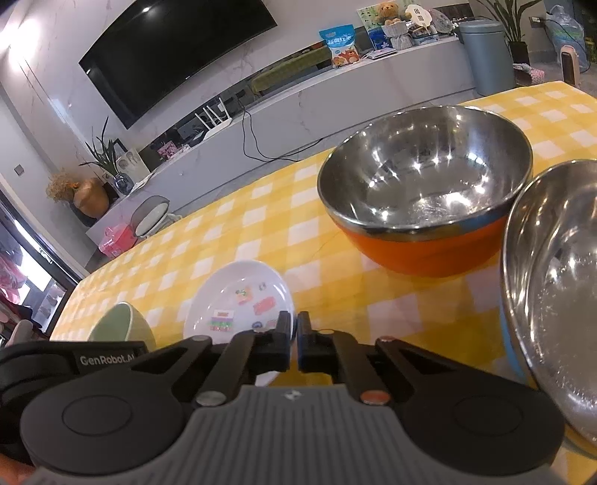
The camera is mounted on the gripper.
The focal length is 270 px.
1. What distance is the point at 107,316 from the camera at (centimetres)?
22.6 centimetres.
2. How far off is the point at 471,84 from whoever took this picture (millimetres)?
1046 millimetres.
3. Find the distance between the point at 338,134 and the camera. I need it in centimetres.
135.0 centimetres.
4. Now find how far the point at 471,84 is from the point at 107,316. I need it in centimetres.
168.1 centimetres.
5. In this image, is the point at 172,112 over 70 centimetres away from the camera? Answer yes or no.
Yes.
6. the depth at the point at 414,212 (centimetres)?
15.6 centimetres.
